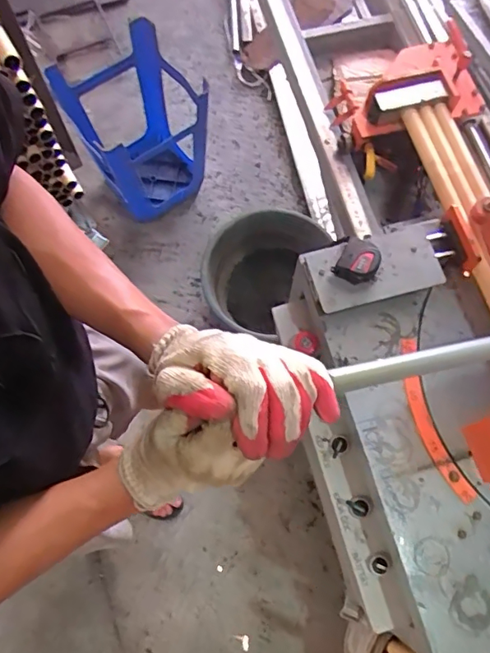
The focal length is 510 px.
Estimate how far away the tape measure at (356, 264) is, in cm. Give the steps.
Edges: (369, 241), (348, 282)
True size ≈ 7.2 cm
Size in pixels = √((369 - 348)² + (282 - 241)²) = 46 px
Distance from the camera = focal length × true size / size in pixels = 510 × 7.2 / 46 = 79.8 cm
